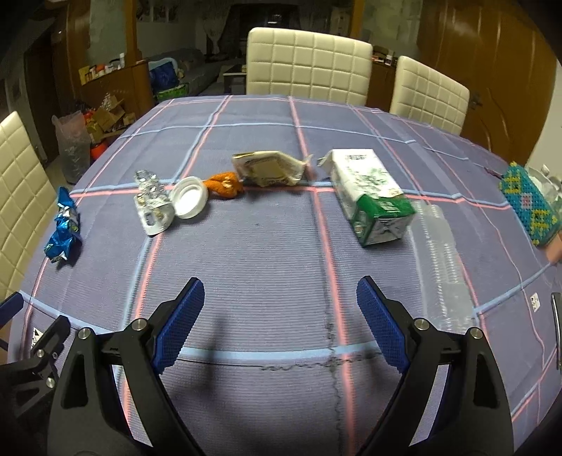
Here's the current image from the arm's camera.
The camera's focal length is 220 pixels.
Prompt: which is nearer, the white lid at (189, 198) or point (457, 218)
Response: I'd say the white lid at (189, 198).

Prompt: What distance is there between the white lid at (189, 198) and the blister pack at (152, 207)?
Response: Estimated: 1.5 in.

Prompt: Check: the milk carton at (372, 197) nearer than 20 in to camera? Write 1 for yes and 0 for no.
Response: 1

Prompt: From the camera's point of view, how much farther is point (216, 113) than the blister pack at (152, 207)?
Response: It's 8.2 in farther away.

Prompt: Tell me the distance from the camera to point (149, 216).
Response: It's about 7.4 in away.

